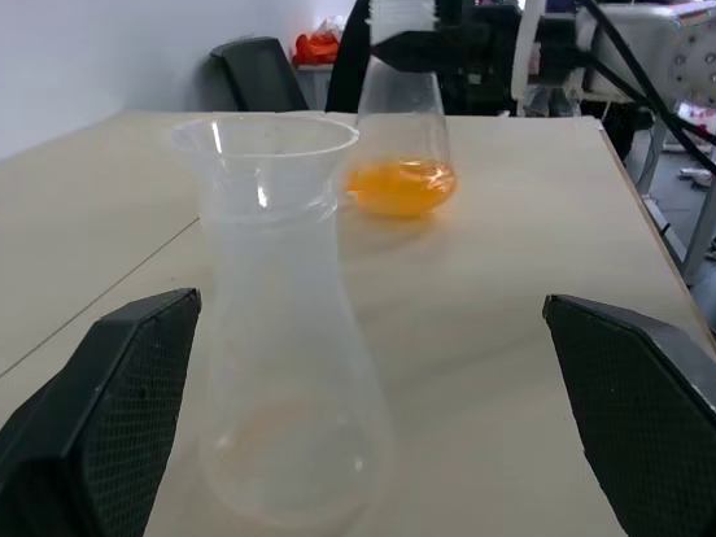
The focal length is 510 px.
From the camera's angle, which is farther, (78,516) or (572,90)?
(572,90)

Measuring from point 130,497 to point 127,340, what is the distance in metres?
0.021

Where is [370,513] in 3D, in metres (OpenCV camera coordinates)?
(0.005, 0.099, 0.203)

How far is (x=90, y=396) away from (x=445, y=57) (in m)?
0.313

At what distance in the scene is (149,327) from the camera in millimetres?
74

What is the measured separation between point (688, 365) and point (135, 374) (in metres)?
0.074

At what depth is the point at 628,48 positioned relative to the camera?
0.291m

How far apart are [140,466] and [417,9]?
324mm

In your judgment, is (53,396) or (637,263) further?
(637,263)

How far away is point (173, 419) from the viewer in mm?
82

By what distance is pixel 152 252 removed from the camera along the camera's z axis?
1.376ft

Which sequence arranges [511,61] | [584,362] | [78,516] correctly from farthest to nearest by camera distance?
[511,61]
[584,362]
[78,516]

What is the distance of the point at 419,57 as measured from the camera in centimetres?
32.6

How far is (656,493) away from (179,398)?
0.241 feet

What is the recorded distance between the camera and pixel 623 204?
1.536 ft

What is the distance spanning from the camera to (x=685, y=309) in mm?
329

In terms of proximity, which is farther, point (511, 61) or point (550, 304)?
point (511, 61)

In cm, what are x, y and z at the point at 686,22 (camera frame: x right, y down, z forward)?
(18.3, -13.7, 28.8)

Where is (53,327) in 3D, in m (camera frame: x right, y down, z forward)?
(-0.205, 0.040, 0.332)

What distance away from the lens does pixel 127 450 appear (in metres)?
0.065

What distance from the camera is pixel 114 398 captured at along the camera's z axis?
0.062 meters

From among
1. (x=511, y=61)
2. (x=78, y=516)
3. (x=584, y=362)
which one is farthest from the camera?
(x=511, y=61)
